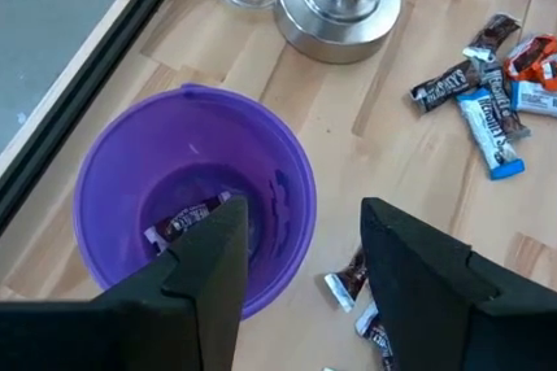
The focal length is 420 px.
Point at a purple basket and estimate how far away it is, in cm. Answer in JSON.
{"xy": [194, 196], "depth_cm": 37.1}
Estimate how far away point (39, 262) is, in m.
0.34
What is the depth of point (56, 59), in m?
1.29
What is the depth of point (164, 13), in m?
0.43
